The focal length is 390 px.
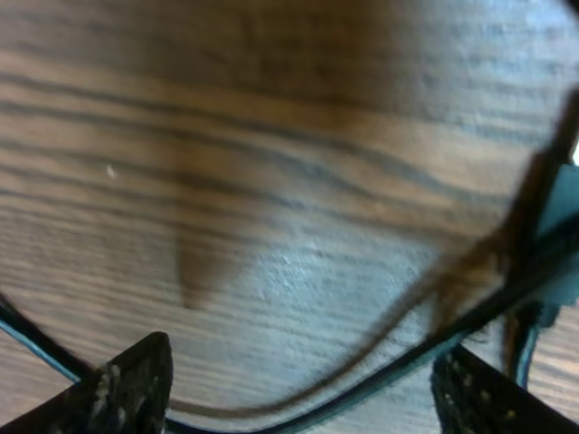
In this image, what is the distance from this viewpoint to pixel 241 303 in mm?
102

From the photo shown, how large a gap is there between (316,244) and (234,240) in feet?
0.064

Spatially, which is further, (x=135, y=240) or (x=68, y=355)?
(x=68, y=355)

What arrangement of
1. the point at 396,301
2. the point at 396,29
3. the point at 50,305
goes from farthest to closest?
1. the point at 50,305
2. the point at 396,301
3. the point at 396,29

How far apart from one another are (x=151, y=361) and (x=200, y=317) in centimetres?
2.5

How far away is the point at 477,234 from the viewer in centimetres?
8.1

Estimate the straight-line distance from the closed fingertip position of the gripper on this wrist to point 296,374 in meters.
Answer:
0.020

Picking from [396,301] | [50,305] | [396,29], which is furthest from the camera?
[50,305]

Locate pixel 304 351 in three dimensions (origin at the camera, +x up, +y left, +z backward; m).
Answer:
(-0.037, -0.004, -0.106)

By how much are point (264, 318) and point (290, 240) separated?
0.026 meters

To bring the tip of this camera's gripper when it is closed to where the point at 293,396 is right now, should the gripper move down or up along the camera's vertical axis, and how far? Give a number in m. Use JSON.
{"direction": "down", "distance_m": 0.019}

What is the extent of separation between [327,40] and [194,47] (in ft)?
0.082

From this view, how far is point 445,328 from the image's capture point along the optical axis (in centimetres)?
9.4

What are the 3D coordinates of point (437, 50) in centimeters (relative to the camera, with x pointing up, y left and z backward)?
(2.9, -2.6, -6.7)

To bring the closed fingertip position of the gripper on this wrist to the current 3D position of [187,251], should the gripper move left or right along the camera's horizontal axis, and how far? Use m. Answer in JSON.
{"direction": "left", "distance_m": 0.028}

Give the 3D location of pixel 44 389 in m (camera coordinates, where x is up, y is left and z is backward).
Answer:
(-0.060, 0.085, -0.138)

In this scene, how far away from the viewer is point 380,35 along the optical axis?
0.067 meters

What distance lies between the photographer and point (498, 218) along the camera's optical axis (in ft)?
0.257

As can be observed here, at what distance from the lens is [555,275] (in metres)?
0.079

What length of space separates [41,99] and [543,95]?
10.0cm

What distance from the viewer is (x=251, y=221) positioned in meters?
0.090

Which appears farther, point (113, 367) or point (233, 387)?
point (233, 387)

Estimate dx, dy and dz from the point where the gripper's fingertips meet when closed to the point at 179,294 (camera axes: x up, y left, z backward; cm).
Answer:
(1.3, 3.3, -1.0)

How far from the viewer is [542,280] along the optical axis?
0.262ft

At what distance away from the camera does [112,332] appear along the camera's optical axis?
11.7cm

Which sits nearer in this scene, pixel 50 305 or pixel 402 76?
pixel 402 76

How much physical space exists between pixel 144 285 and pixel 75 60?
5.6 cm
